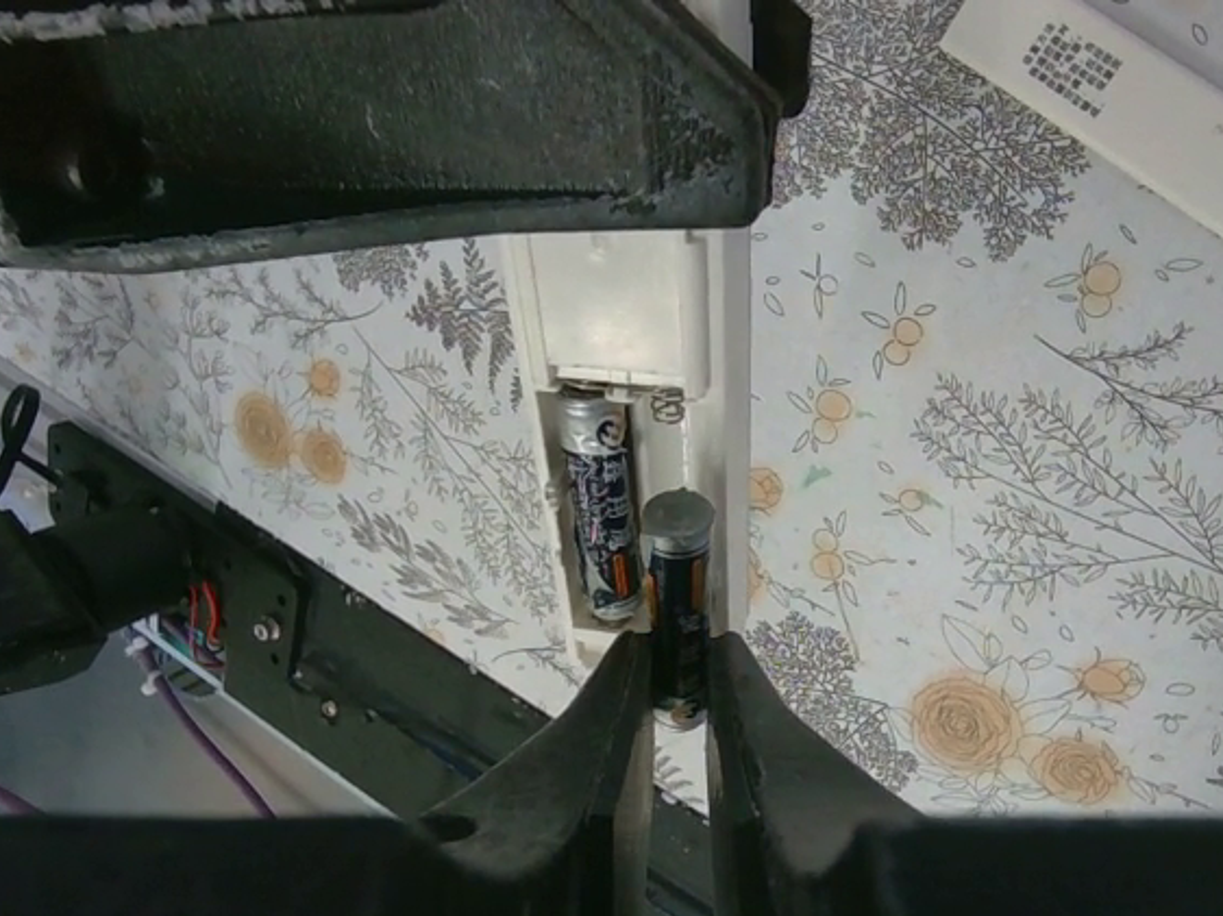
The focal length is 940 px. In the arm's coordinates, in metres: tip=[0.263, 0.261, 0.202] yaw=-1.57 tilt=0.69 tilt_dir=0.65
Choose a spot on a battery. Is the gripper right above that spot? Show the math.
Battery: at (597, 447)
Spot straight below the gripper: (680, 648)
Gap right in the image ≈ -0.007 m
Gap up in the image ≈ 0.035 m
Image right, in the arm's axes = (cos(yaw), sin(yaw)) = (cos(-1.57), sin(-1.57)) = (0.001, -1.000)
Image up, in the arm's axes = (-sin(yaw), cos(yaw)) = (1.000, 0.001)
Move = gap right × image right + gap up × image up = -0.007 × (0.001, -1.000) + 0.035 × (1.000, 0.001) = (0.035, 0.007) m
New position = tip + move = (0.263, 0.261) + (0.035, 0.007) = (0.298, 0.268) m
Distance to move = √(0.035² + 0.007²) = 0.036 m
Lined up (within 0.02 m)? 0.036 ≥ 0.02, so no
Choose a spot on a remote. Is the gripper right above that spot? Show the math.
Remote: at (1147, 114)
Spot straight below the gripper: (680, 648)
Gap right in the image ≈ 0.049 m
Gap up in the image ≈ 0.090 m
Image right, in the arm's axes = (cos(yaw), sin(yaw)) = (cos(-1.57), sin(-1.57)) = (0.001, -1.000)
Image up, in the arm's axes = (-sin(yaw), cos(yaw)) = (1.000, 0.001)
Move = gap right × image right + gap up × image up = 0.049 × (0.001, -1.000) + 0.090 × (1.000, 0.001) = (0.090, -0.049) m
New position = tip + move = (0.263, 0.261) + (0.090, -0.049) = (0.353, 0.212) m
Distance to move = √(0.090² + (-0.049)²) = 0.102 m
Lined up (within 0.02 m)? 0.102 ≥ 0.02, so no
